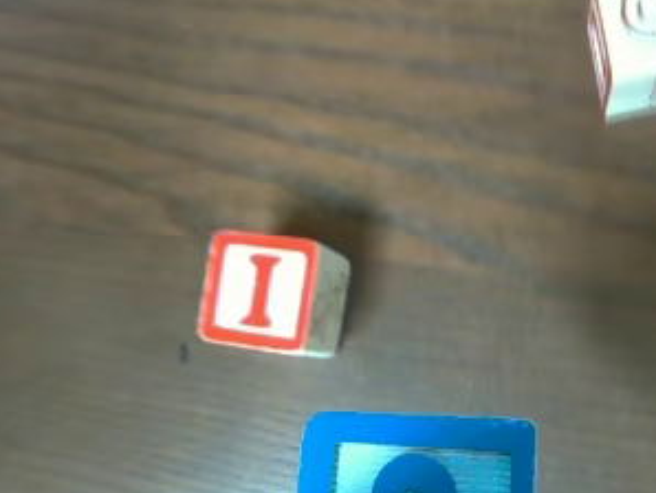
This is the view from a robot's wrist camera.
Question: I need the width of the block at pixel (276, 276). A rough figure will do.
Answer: 4 cm

